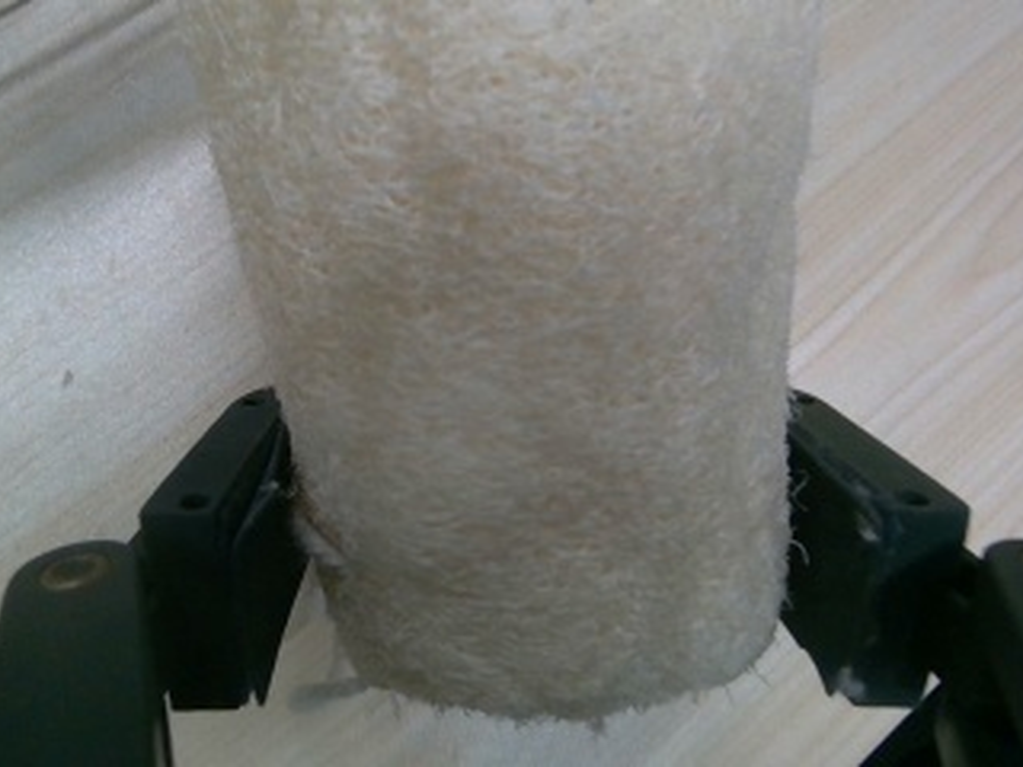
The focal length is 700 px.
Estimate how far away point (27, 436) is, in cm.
10.4
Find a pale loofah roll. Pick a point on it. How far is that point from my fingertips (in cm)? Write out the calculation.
Where the fingertips would meet: at (513, 429), depth ≈ 11.4 cm
Pale loofah roll: at (519, 343), depth ≈ 5.5 cm
Forward = object depth − fingertip depth = 5.5 − 11.4 = -5.9 cm
Right of the fingertips ≈ -0.4 cm
Down from the fingertips ≈ -1.1 cm
Straight-line distance = √(forward² + right² + down²) = √((-5.9)² + (-0.4)² + (-1.1)²) = 6.0 cm
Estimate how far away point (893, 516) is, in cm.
6.6
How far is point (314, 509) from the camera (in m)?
0.074
